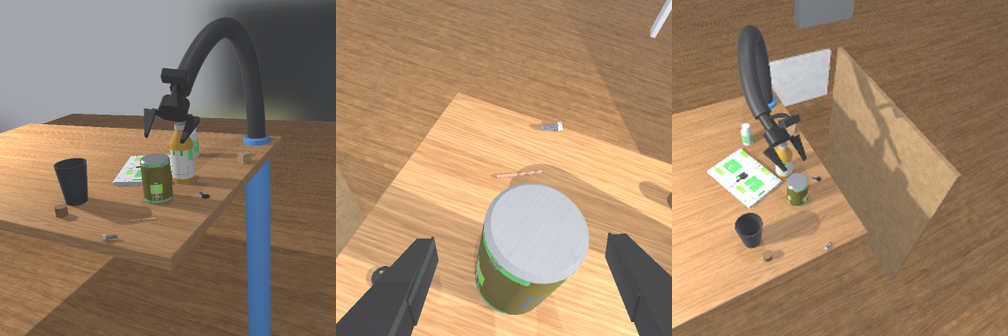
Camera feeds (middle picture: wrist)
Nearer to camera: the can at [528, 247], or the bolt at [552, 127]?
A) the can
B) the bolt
A
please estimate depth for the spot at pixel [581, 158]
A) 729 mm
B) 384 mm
B
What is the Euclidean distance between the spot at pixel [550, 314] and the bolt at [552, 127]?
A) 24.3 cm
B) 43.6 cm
A
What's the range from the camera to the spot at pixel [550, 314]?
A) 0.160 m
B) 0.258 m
B
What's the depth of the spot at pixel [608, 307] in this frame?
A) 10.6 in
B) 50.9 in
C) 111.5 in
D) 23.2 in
A
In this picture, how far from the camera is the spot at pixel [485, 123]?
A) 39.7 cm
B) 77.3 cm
A
